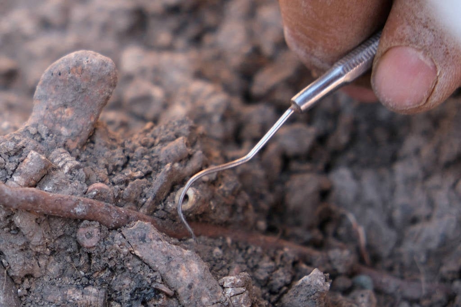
**Edge to edge, how wide is the twig in soil at <359, 234> in m? Return JSON.**
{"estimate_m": 0.002}

**The curved metal tip at <230, 166> — how long is it in m? Return JSON.**
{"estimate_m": 0.033}

**What is the distance between the camera and the twig in soil at <359, 234> in m? Return JSON.**
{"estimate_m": 0.162}

**Straight-line distance, the metal dental pick at <301, 104> to the curved metal tip at <230, 166> in m? Return JSON.**
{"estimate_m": 0.020}

